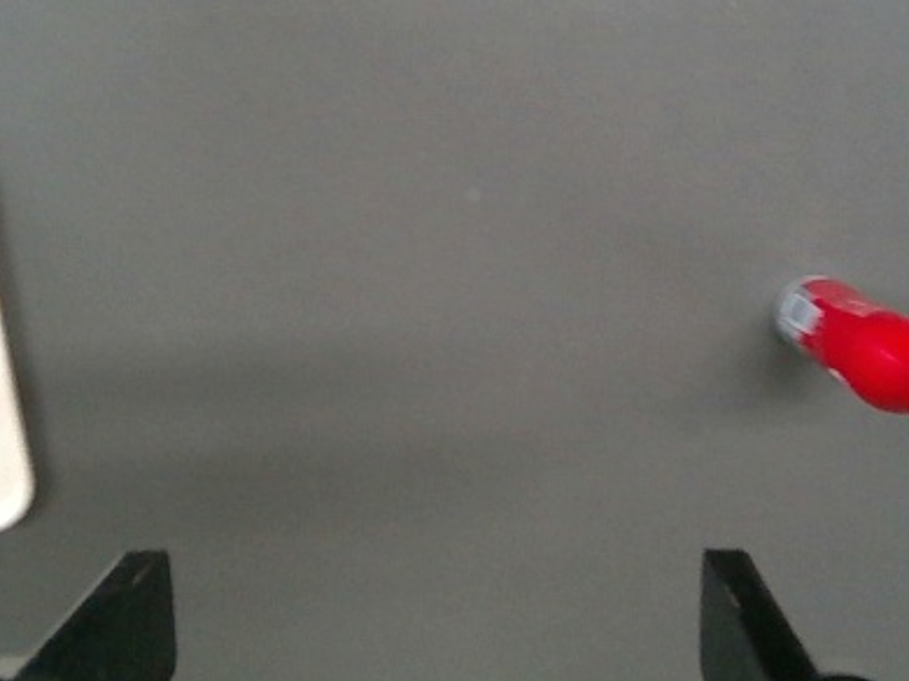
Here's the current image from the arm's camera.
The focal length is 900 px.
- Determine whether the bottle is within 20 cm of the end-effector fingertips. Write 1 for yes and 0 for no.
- 0
